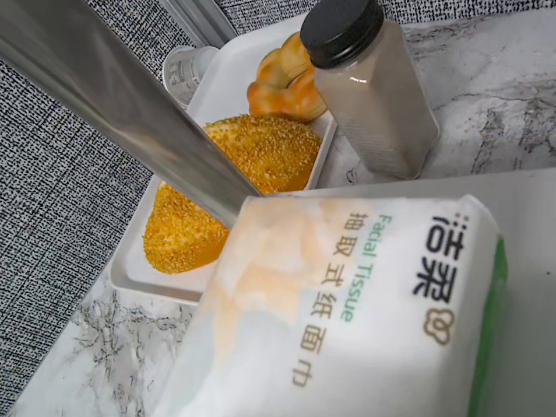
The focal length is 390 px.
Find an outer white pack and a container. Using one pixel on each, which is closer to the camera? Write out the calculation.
Outer white pack: at (327, 372), depth ~ 9.5 cm
Container: at (365, 77), depth ~ 20.4 cm
Comparison: 9.5 < 20.4
Answer: outer white pack
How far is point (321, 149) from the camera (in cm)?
30.3
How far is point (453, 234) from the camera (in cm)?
9.7
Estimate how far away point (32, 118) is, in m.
0.433
